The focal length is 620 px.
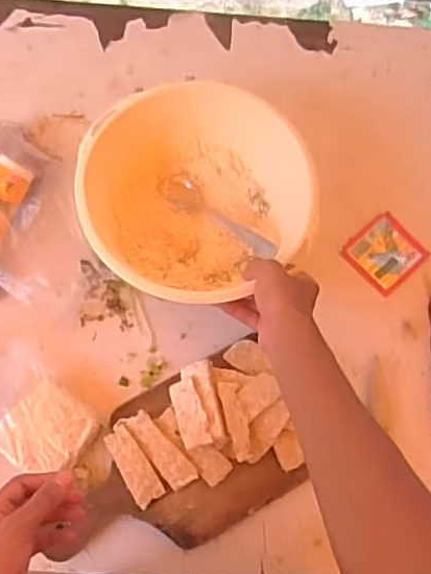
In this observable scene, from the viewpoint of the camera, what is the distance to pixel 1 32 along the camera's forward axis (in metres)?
0.808

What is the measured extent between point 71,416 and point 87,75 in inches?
17.44

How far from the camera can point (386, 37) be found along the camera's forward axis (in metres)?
0.878

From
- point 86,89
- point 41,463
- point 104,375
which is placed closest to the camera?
point 41,463

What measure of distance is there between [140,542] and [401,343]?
1.205 feet

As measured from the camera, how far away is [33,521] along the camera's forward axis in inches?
17.68

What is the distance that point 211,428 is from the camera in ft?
2.059

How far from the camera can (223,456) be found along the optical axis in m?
0.642

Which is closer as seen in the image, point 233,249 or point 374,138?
point 233,249

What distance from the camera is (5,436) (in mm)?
624

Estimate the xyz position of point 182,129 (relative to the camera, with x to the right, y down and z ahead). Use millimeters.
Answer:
(-40, -179, 736)

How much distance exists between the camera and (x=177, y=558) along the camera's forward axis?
633 millimetres

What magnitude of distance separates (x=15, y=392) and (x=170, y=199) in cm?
28.5

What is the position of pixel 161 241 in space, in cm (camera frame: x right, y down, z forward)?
(-6.3, -5.0, 71.9)

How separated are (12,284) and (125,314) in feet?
0.434

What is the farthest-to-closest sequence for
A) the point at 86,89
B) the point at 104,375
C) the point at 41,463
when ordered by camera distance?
the point at 86,89 > the point at 104,375 > the point at 41,463

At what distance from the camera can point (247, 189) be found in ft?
2.439

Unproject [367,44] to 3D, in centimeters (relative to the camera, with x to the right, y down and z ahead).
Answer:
(19.7, -31.5, 87.0)

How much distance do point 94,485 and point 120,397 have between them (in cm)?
10.0

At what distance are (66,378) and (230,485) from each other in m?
0.213

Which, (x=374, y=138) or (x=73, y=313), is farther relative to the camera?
(x=374, y=138)

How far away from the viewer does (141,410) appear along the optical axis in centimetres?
65.5

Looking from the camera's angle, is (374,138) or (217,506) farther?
(374,138)
